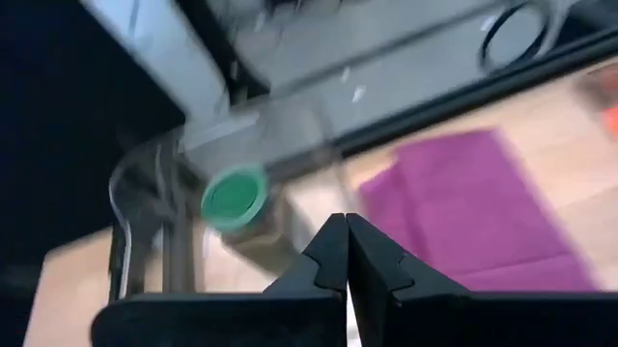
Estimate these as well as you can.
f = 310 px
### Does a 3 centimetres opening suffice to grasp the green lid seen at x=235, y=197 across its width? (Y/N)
N.

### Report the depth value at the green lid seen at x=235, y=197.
19.7 centimetres.

